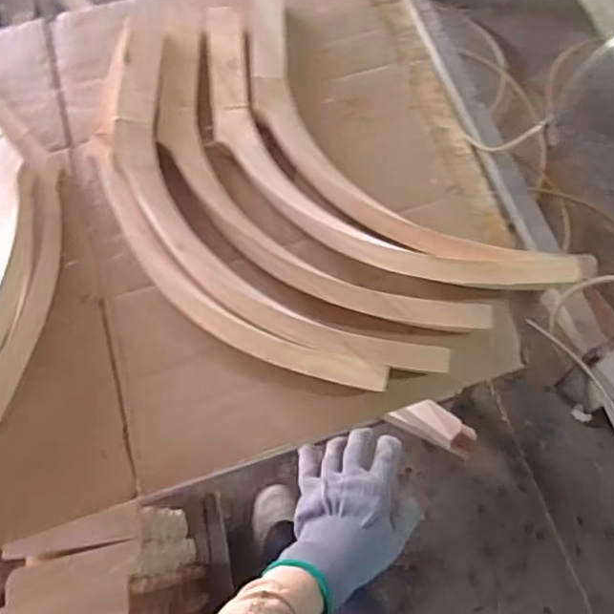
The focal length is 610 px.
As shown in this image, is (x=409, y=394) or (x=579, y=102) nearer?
(x=409, y=394)

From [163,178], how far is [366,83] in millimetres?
327

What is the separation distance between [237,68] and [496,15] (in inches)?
52.22

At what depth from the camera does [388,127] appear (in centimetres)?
86.1

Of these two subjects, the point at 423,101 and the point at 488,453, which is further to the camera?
the point at 488,453

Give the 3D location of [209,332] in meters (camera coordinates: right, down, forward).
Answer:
(-0.109, 0.028, 0.731)

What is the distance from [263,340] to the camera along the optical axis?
71.5cm

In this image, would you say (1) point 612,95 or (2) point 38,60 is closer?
(2) point 38,60

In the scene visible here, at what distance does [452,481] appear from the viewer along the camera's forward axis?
128.2 cm

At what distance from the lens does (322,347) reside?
2.310 feet

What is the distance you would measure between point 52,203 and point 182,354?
26.9 cm

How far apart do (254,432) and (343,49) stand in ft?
1.892

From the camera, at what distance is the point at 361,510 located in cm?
48.9

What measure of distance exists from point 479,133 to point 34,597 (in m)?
1.277

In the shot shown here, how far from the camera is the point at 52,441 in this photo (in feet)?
2.387

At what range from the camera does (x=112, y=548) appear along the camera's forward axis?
919 mm

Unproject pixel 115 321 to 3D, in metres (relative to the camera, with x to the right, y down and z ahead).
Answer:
(-0.230, 0.016, 0.782)

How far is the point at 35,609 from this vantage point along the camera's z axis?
904mm

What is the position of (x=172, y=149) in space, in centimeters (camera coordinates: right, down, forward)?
(-17.3, -20.9, 82.7)

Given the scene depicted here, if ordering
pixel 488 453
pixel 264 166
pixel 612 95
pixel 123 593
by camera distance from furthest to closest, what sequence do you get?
pixel 612 95 > pixel 488 453 > pixel 123 593 > pixel 264 166

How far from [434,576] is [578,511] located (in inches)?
13.46

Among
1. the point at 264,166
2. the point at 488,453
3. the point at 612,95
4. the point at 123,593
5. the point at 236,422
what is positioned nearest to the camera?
the point at 236,422

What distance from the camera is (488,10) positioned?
6.081ft
